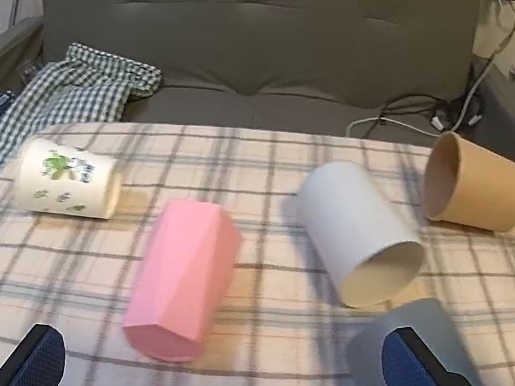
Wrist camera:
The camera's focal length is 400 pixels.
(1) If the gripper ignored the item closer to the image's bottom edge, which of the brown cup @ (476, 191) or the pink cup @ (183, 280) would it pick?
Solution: the brown cup
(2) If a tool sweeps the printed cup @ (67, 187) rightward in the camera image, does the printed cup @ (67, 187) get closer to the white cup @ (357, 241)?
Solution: yes
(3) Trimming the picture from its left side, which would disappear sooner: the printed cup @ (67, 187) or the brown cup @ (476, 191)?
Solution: the printed cup
